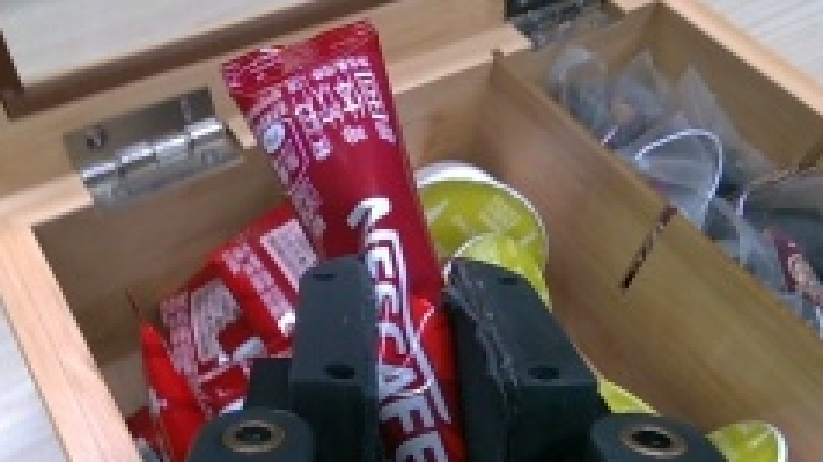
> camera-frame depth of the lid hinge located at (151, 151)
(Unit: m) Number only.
0.189
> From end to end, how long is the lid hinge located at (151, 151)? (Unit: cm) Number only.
3.8
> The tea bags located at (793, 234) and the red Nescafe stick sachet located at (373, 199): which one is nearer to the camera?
red Nescafe stick sachet
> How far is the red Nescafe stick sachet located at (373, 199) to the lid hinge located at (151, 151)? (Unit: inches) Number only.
3.8
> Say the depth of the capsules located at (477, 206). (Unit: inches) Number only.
8.4
